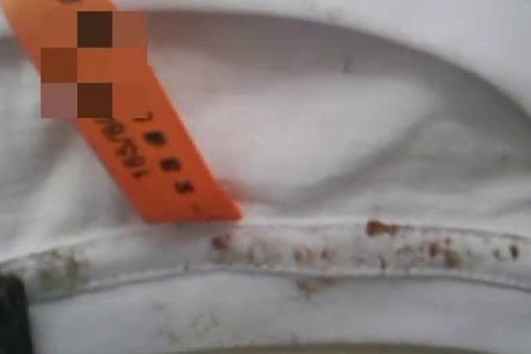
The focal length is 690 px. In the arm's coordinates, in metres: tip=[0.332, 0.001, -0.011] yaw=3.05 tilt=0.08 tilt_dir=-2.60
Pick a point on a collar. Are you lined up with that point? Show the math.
Collar: at (313, 291)
Going straight down, the gripper lands at: (304, 321)
Offset right in the image ≈ 0.002 m
Offset up in the image ≈ 0.006 m
Image right, in the arm's axes = (cos(yaw), sin(yaw)) = (cos(3.05), sin(3.05)) = (-0.996, 0.091)
Image up, in the arm's axes = (-sin(yaw), cos(yaw)) = (-0.091, -0.996)
Move = offset right × image right + offset up × image up = 0.002 × (-0.996, 0.091) + 0.006 × (-0.091, -0.996) = (-0.003, -0.006) m
New position = tip + move = (0.332, 0.001) + (-0.003, -0.006) = (0.329, -0.005) m
Distance to move = √((-0.003)² + (-0.006)²) = 0.007 m
Lined up (within 0.02 m)? 0.007 < 0.02, so yes
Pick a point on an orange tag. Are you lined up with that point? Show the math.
Orange tag: at (110, 87)
Going straight down, the gripper lands at: (304, 321)
Offset right in the image ≈ -0.028 m
Offset up in the image ≈ 0.046 m
Image right, in the arm's axes = (cos(yaw), sin(yaw)) = (cos(3.05), sin(3.05)) = (-0.996, 0.091)
Image up, in the arm's axes = (-sin(yaw), cos(yaw)) = (-0.091, -0.996)
Move = offset right × image right + offset up × image up = -0.028 × (-0.996, 0.091) + 0.046 × (-0.091, -0.996) = (0.024, -0.048) m
New position = tip + move = (0.332, 0.001) + (0.024, -0.048) = (0.356, -0.047) m
Distance to move = √(0.024² + (-0.048)²) = 0.054 m
Lined up (within 0.02 m)? 0.054 ≥ 0.02, so no
